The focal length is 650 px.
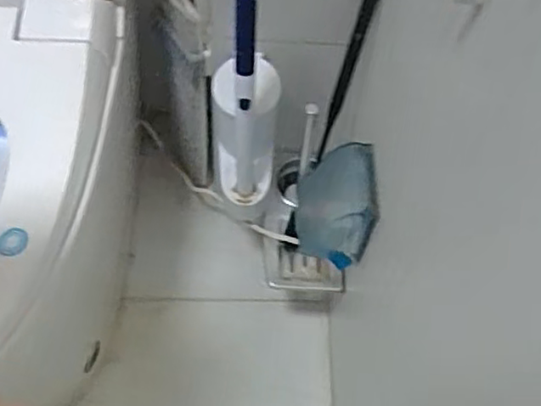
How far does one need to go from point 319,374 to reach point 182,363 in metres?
0.213

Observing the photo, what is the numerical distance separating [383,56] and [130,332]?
56.9 cm

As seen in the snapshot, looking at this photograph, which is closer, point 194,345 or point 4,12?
point 4,12

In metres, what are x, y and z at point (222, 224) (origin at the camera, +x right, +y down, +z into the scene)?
(-0.081, 0.037, 1.109)

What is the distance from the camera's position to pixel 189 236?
43.97 inches

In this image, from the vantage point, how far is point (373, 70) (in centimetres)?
80.6

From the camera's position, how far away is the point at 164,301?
41.06 inches

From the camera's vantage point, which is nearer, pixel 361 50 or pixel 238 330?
pixel 361 50

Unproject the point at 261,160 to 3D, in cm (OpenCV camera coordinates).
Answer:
(-1.3, -5.9, 88.4)

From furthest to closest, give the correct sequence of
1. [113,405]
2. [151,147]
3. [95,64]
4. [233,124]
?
[151,147]
[113,405]
[233,124]
[95,64]

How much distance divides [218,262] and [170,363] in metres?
0.181

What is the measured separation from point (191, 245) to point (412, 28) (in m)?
0.536

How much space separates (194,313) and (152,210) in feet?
0.780

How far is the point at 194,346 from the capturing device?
1.017m

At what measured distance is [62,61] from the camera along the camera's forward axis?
29.18 inches

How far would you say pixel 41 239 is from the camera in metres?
0.849

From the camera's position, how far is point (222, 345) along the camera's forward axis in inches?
40.00

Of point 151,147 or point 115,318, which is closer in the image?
point 115,318

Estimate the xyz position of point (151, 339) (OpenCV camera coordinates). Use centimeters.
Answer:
(-18.6, 21.4, 101.6)

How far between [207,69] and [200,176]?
0.781ft

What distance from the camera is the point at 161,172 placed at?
1.183 meters

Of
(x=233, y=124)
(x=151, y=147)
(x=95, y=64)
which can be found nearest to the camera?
(x=95, y=64)

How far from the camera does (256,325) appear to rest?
1.026m
